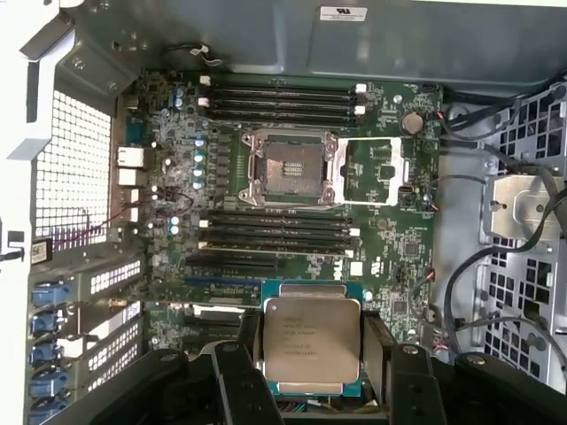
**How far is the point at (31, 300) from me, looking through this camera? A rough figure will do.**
About 220 mm.

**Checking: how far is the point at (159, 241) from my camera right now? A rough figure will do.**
About 350 mm.

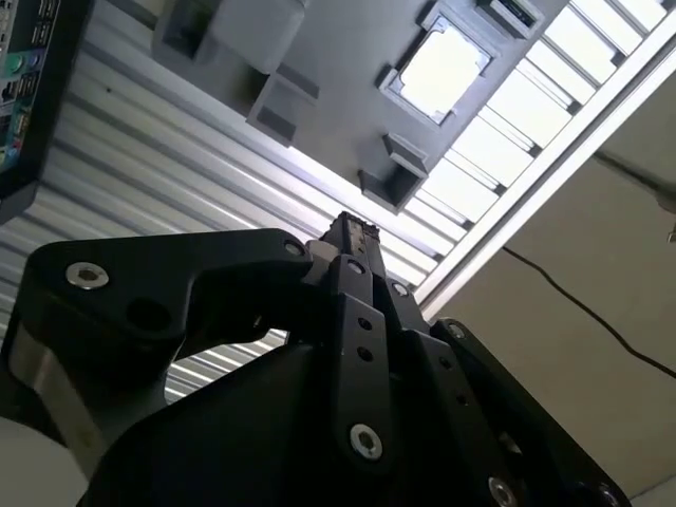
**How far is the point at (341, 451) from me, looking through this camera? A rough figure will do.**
About 60 mm.

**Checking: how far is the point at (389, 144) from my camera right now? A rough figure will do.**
About 301 mm.

